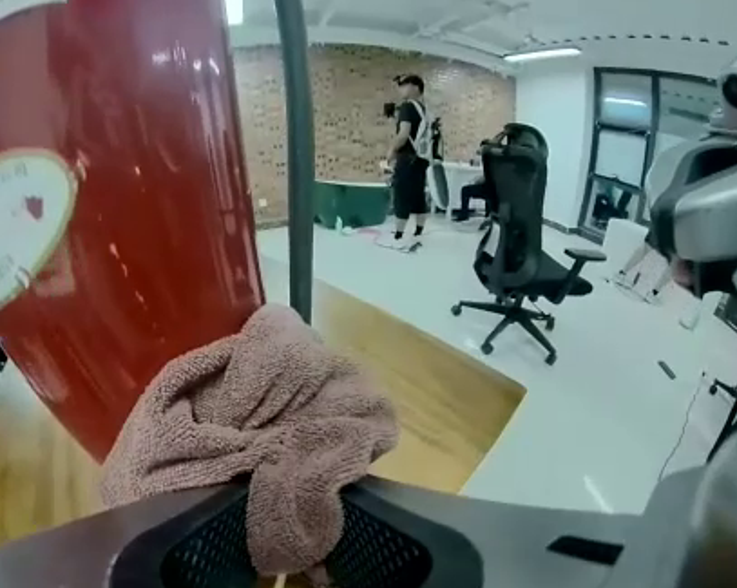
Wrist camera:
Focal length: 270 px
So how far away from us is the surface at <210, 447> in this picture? Relative to the camera, the surface at <210, 447> sits at a depth of 7.1 cm.
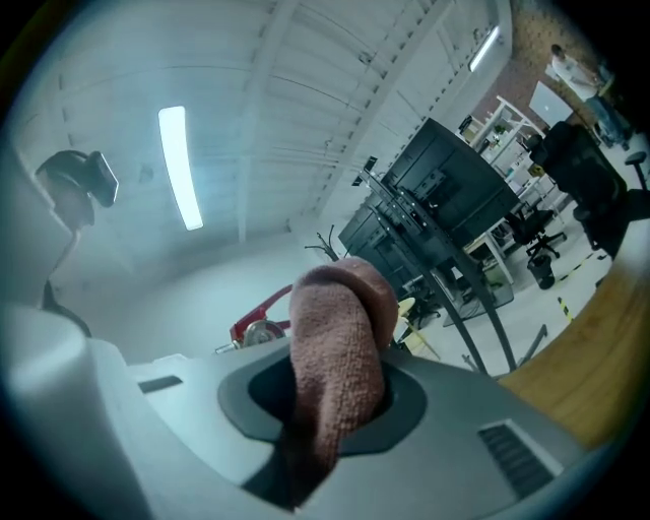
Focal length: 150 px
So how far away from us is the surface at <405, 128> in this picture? Relative to the camera, the surface at <405, 128> sits at a depth of 218.6 cm.
